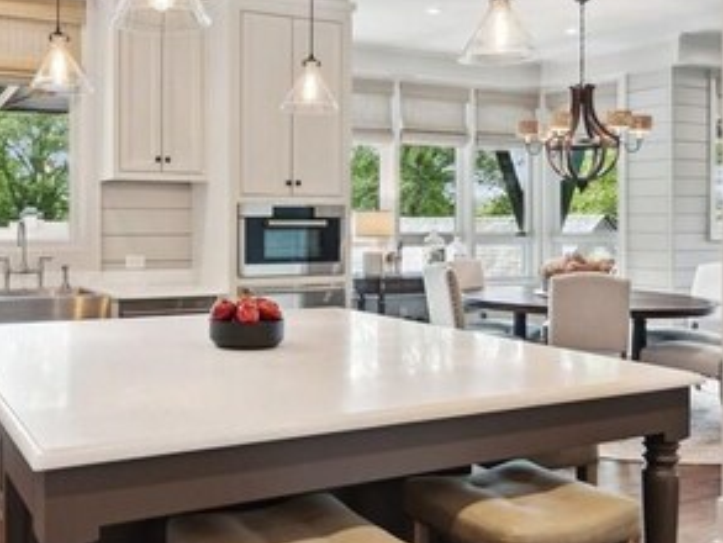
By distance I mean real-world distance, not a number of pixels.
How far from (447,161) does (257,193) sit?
12.7ft

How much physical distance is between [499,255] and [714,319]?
2.03m

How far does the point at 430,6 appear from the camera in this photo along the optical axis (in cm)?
624

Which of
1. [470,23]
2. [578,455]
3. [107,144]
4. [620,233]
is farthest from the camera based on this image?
[620,233]

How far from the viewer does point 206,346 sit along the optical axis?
241 cm

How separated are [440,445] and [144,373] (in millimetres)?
723

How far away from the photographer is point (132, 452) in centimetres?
142

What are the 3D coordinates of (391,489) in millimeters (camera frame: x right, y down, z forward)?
(71, 623, 2422)

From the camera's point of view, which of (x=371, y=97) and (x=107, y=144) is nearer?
(x=107, y=144)

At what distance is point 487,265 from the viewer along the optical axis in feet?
27.8

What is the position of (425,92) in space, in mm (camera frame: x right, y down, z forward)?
(584, -1727, 7910)

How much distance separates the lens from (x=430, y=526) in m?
2.08

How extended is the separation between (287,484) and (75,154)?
3.62 m

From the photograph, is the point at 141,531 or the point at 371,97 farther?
the point at 371,97

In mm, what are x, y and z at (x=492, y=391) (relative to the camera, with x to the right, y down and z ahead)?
(282, 266, 1930)

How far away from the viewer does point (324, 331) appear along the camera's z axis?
9.17 ft

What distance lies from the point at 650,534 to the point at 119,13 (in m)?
2.05

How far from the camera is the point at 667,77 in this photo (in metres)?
7.54

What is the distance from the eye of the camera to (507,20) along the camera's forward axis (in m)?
2.53

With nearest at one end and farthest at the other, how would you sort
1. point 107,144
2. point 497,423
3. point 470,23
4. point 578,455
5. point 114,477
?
point 114,477, point 497,423, point 578,455, point 107,144, point 470,23

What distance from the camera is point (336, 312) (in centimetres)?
335

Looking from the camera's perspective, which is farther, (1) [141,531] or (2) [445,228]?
(2) [445,228]

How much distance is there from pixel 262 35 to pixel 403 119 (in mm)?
3228
